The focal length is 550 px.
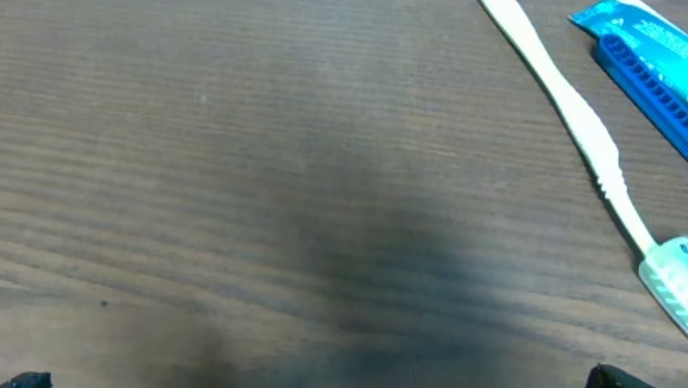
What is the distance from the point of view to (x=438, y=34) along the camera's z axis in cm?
26.1

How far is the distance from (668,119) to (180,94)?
0.202m

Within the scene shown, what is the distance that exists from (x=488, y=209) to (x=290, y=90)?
9.7cm

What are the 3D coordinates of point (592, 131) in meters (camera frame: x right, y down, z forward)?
(0.100, -0.025, 0.231)

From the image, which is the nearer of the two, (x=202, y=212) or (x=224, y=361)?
(x=224, y=361)

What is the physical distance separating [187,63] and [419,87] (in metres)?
0.105

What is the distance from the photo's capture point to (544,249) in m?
0.206

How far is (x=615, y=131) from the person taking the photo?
0.235 meters

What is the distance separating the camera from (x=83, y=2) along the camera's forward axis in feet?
0.872

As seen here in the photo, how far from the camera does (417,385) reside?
179mm

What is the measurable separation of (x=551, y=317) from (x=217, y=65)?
0.172m

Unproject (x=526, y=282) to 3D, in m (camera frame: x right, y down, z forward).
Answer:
(0.064, 0.031, 0.199)

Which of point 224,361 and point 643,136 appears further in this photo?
point 643,136

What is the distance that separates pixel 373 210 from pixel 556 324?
75 millimetres

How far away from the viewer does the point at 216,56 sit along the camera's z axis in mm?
250

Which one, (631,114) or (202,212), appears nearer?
(202,212)

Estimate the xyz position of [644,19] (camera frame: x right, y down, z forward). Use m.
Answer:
(0.134, -0.078, 0.256)

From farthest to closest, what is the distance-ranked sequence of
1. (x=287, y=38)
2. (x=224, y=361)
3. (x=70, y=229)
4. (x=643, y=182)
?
(x=287, y=38) > (x=643, y=182) > (x=70, y=229) > (x=224, y=361)

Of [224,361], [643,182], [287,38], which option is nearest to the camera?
[224,361]

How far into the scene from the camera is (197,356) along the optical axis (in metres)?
0.180

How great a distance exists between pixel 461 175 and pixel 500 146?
0.023 meters

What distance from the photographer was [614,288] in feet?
0.652

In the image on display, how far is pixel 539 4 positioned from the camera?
0.274 metres
